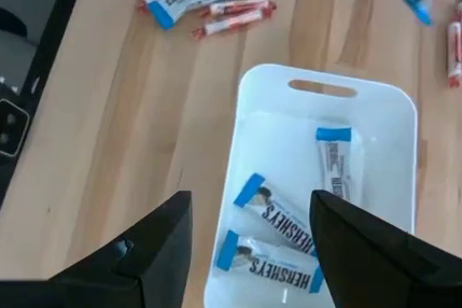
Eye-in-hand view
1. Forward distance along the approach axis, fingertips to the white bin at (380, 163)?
18.9 centimeters from the fingertips.
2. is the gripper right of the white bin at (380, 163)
Nope
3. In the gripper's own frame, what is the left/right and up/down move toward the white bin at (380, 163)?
It's 12.4 centimeters to the right and 6.5 centimeters down in the gripper's frame.
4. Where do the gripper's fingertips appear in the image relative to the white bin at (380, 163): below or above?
In the image, the gripper's fingertips are below the white bin at (380, 163).
